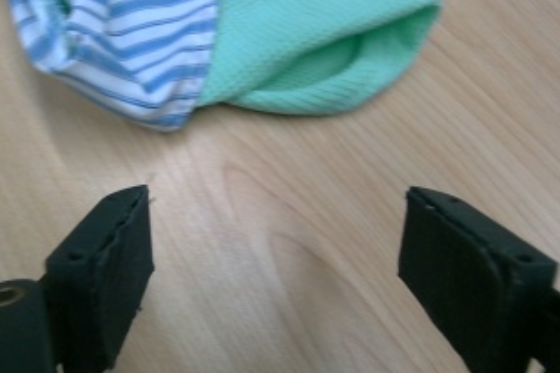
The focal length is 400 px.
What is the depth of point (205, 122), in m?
0.145
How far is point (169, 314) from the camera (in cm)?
12.0
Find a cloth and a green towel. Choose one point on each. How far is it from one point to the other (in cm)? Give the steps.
Cloth: at (169, 40), depth ~ 13.2 cm
Green towel: at (321, 29), depth ~ 14.2 cm
Offset in the image plane ~ 5.4 cm
Depth offset = 14.2 - 13.2 = 1.0 cm
Straight-line distance = sqrt(offset in the image plane**2 + depth offset**2) = sqrt(5.4**2 + 1.0**2) = 5.5 cm
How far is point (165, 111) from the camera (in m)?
0.126
